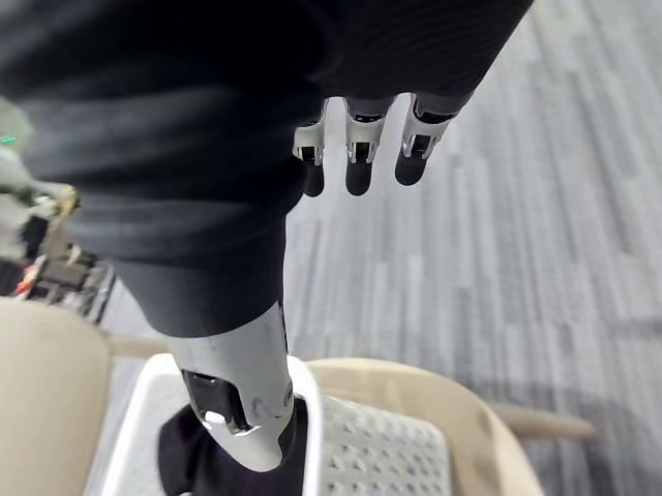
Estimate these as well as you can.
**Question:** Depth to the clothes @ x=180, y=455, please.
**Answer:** 0.263 m

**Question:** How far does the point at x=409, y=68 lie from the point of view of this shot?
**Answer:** 0.066 m

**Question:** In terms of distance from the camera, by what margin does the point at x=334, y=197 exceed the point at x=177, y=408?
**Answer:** 0.917 m

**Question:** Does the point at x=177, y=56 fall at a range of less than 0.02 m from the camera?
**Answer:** no

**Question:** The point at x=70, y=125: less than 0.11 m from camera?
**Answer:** yes

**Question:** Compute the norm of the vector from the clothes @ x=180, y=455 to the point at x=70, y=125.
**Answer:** 0.299 m

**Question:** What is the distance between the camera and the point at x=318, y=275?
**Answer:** 1.090 m

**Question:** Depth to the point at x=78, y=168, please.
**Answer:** 0.044 m

